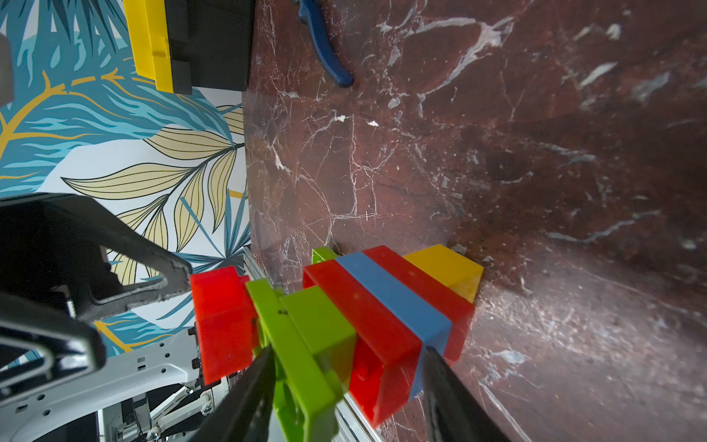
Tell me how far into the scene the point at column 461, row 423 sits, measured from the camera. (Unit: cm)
Around 6.2cm.
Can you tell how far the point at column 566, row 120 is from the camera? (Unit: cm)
Around 11.4cm.
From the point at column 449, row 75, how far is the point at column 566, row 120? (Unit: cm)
Around 7.1cm.
